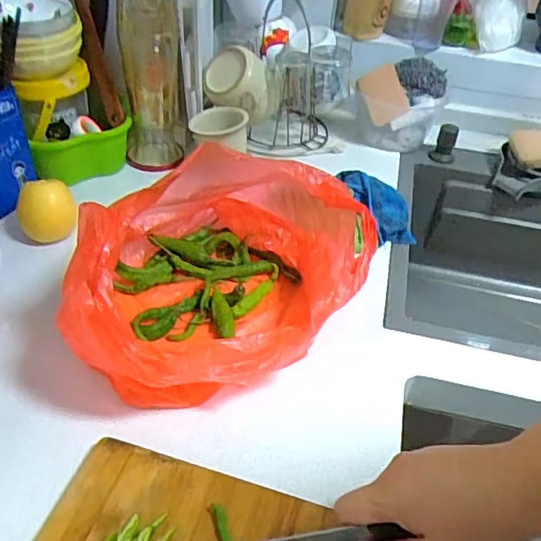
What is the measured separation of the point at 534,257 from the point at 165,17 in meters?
0.69

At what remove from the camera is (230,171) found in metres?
0.58

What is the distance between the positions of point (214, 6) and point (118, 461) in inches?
24.93

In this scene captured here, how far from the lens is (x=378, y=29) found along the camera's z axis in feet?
2.96

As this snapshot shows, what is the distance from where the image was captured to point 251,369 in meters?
0.47

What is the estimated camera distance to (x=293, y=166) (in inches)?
23.45

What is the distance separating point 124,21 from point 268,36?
0.28 m

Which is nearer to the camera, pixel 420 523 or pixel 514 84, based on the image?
pixel 420 523

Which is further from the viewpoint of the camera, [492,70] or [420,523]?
[492,70]

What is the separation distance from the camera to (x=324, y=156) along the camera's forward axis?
0.85 meters

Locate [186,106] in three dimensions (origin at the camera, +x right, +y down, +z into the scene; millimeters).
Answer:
(-117, -229, 751)

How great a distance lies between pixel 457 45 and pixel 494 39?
0.06 meters

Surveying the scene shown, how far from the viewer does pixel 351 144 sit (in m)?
0.87

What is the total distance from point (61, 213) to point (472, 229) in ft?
2.12

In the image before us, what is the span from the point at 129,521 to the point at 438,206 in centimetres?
69.1

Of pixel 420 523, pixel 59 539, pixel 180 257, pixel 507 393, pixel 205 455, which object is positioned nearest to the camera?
pixel 420 523

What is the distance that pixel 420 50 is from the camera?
90.5 cm

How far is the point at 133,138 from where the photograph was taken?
0.77 meters

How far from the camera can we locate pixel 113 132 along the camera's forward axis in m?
0.70

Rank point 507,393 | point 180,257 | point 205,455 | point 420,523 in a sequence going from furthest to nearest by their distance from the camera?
point 180,257 → point 507,393 → point 205,455 → point 420,523

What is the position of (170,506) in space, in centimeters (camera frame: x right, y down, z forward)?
(-7.6, 18.0, 41.1)

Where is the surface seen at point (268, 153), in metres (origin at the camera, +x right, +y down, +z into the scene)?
(-0.003, -0.182, 0.841)

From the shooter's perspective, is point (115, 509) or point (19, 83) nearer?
point (115, 509)
